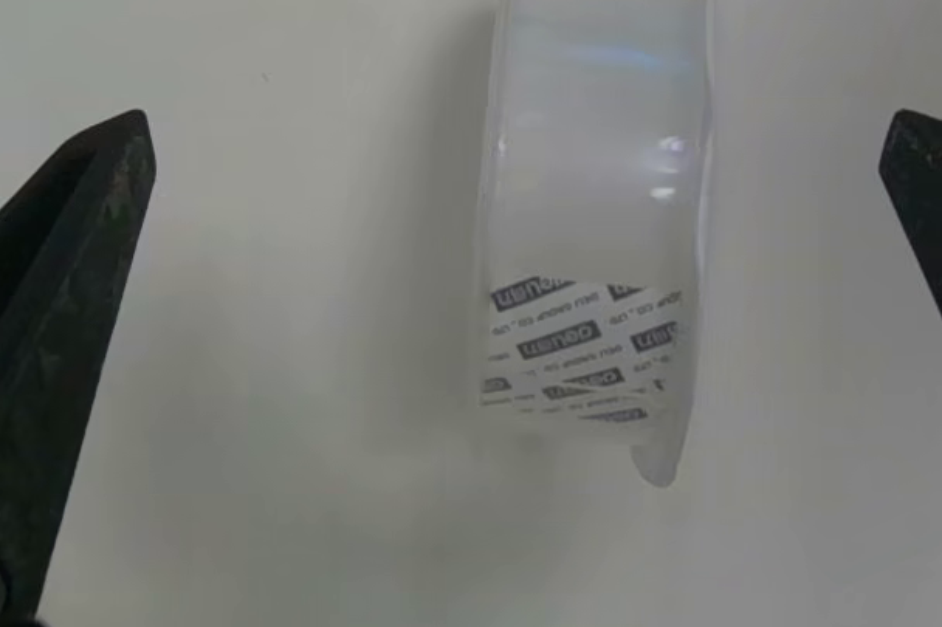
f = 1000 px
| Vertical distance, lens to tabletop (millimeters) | 258 |
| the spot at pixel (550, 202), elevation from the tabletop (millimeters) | 106 |
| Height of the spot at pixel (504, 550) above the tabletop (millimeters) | 0 |
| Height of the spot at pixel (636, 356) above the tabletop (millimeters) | 103 |
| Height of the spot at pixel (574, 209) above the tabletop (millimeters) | 106 |
